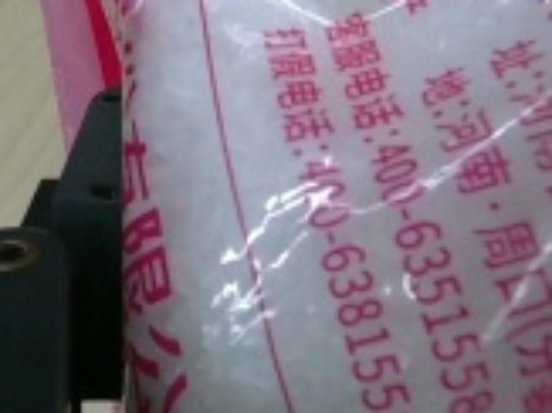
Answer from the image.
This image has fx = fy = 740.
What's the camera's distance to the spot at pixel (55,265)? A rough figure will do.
That's 66 millimeters.
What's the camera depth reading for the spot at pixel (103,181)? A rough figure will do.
Somewhere near 82 millimeters.
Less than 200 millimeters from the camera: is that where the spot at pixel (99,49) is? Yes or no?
Yes
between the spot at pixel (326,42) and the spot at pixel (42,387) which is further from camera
It would be the spot at pixel (326,42).
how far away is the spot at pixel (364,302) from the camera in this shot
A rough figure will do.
I'd estimate 74 millimeters.
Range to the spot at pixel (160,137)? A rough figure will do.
I'd estimate 82 millimeters.
